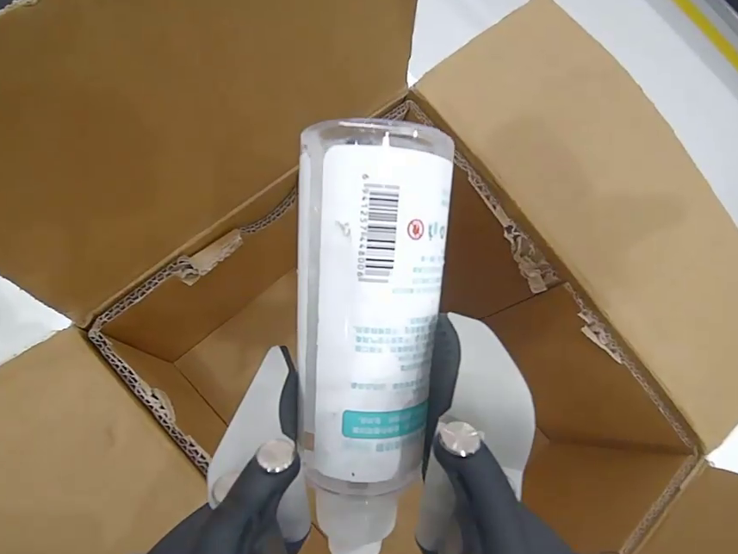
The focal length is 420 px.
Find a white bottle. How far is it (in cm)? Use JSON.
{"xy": [375, 180], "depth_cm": 8.5}
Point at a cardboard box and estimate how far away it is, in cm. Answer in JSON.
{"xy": [102, 140], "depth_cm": 14.3}
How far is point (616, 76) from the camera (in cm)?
27.1
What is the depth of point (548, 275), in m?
0.27
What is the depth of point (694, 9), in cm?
158.4
